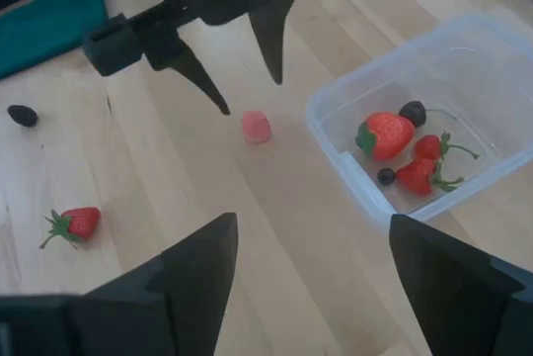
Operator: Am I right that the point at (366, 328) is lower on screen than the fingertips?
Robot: Yes.
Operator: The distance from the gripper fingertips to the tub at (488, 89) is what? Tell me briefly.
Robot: About 262 mm from the tub.
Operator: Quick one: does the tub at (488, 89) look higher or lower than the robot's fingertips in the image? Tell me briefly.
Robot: In the image, the tub at (488, 89) appears higher than the robot's fingertips.
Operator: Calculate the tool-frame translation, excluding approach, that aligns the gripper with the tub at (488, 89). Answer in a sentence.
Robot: It's 168 mm to the right and 30 mm up.
